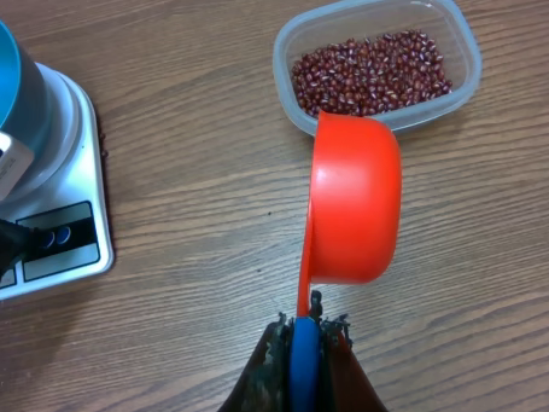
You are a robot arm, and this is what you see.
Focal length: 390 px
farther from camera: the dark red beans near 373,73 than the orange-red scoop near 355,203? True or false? True.
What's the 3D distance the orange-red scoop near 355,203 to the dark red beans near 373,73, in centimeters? 26.6
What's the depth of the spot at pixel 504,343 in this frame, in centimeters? 29.5
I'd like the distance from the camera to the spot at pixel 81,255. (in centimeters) 35.3
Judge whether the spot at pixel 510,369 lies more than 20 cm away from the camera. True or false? True.
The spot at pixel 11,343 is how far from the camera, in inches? 14.1
